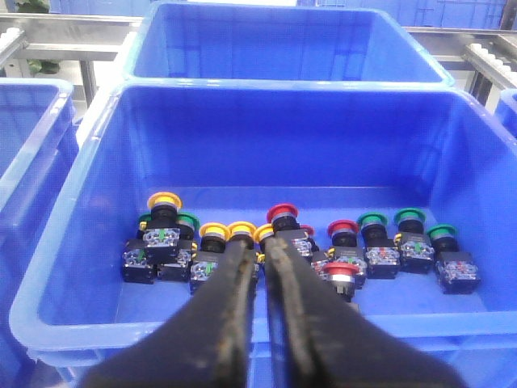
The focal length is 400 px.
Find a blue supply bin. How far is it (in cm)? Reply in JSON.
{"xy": [187, 40], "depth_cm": 75.6}
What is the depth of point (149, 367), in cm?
5.9
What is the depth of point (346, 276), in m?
0.403
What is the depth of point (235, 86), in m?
0.472
